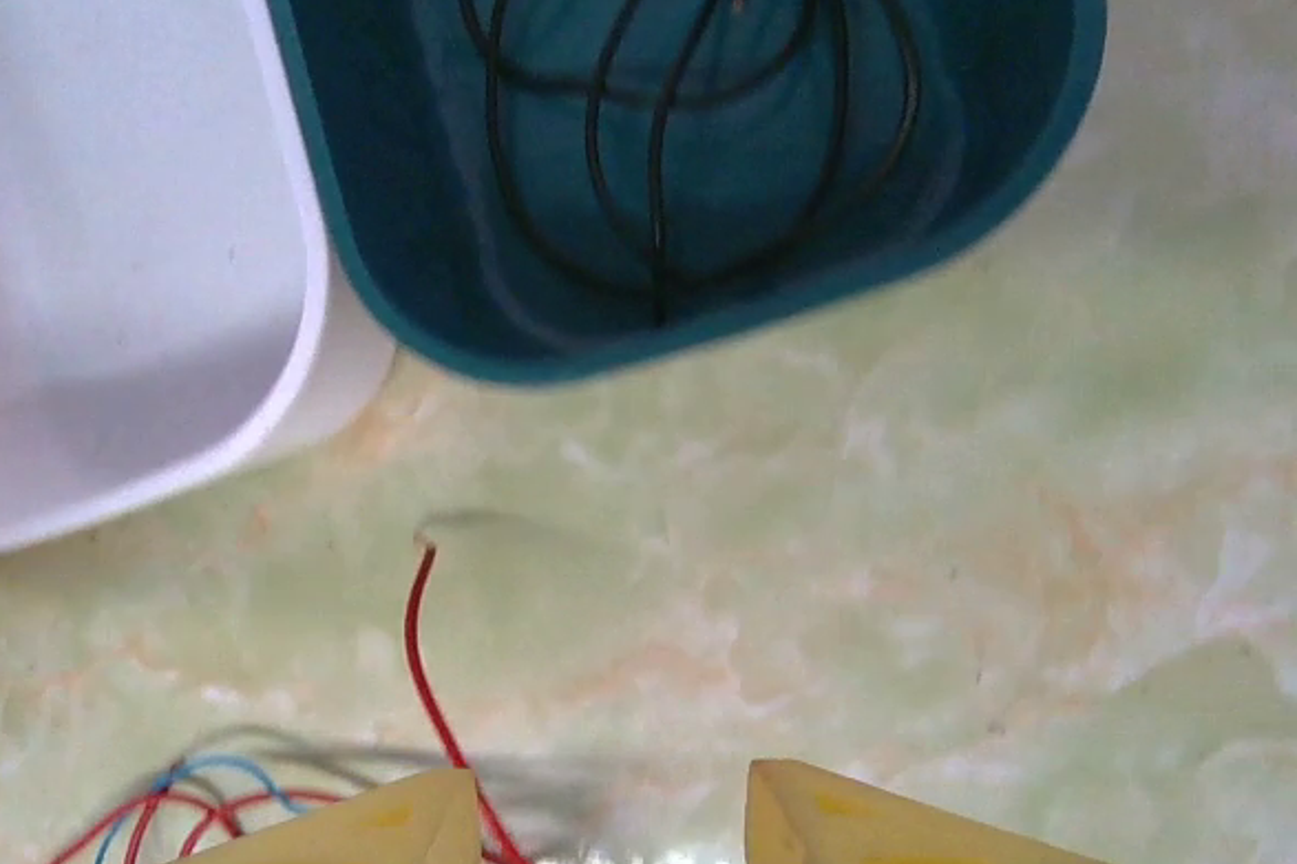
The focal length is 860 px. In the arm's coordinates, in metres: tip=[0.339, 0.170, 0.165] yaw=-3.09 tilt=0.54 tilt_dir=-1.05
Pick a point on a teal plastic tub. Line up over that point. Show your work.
Teal plastic tub: pixel (385, 69)
Going straight down, the gripper lands at: (750, 620)
Offset right in the image ≈ -0.092 m
Offset up in the image ≈ 0.155 m
Image right, in the arm's axes = (cos(yaw), sin(yaw)) = (cos(-3.09), sin(-3.09)) = (-0.999, -0.052)
Image up, in the arm's axes = (-sin(yaw), cos(yaw)) = (0.052, -0.999)
Move = offset right × image right + offset up × image up = -0.092 × (-0.999, -0.052) + 0.155 × (0.052, -0.999) = (0.100, -0.150) m
New position = tip + move = (0.339, 0.170) + (0.100, -0.150) = (0.439, 0.020) m
Distance to move = √(0.100² + (-0.150)²) = 0.180 m
Lined up before moving (within 0.02 m)? 0.180 ≥ 0.02, so no
